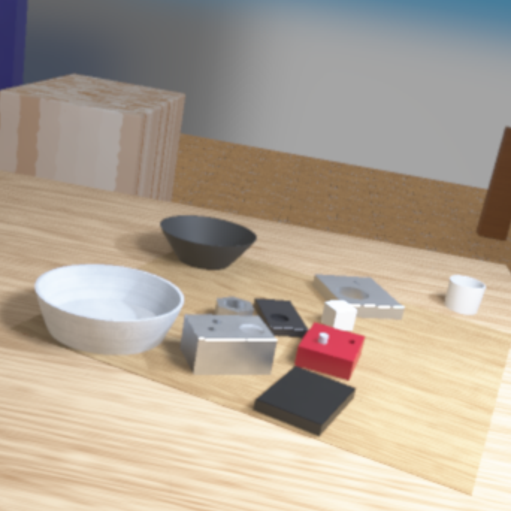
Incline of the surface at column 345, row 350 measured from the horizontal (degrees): 1
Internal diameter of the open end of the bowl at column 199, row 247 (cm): 13
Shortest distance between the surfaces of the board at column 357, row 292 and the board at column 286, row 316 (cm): 6
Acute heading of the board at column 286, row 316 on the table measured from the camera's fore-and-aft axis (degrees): 15
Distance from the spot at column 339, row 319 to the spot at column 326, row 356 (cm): 12
